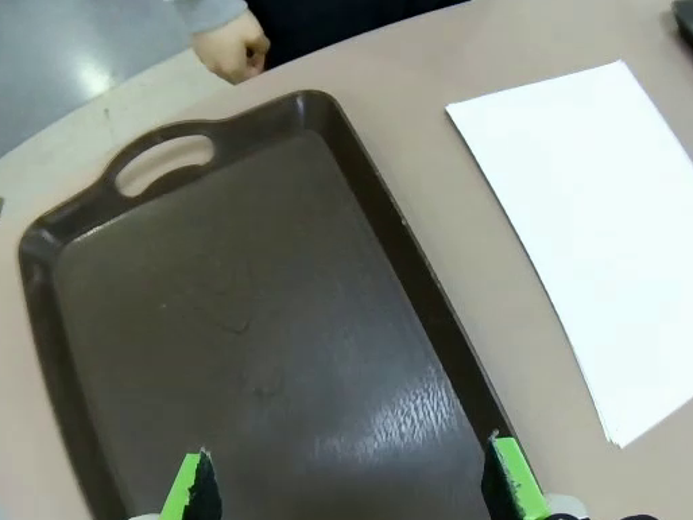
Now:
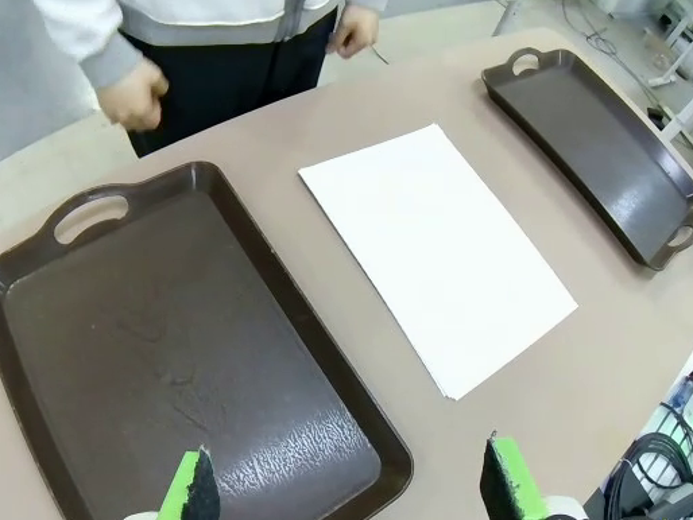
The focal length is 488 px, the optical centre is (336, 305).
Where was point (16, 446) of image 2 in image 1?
[60, 447]
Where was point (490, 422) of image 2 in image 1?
[655, 479]
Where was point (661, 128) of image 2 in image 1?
out of view
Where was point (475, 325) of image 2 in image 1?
[659, 345]
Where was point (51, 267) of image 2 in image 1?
[114, 225]
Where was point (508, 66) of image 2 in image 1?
out of view
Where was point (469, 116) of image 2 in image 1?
[660, 56]
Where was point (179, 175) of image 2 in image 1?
[282, 109]
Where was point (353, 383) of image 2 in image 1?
[496, 421]
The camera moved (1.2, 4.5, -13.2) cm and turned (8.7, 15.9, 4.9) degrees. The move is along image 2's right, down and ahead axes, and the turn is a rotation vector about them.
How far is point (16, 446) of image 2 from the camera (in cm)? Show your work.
Same point in image 1: (60, 447)
Lens distortion: too large to triangulate
Depth ≈ 36.7 cm
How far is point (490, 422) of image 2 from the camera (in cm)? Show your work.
Same point in image 1: (655, 479)
Lens distortion: too large to triangulate
Depth ≈ 46.6 cm
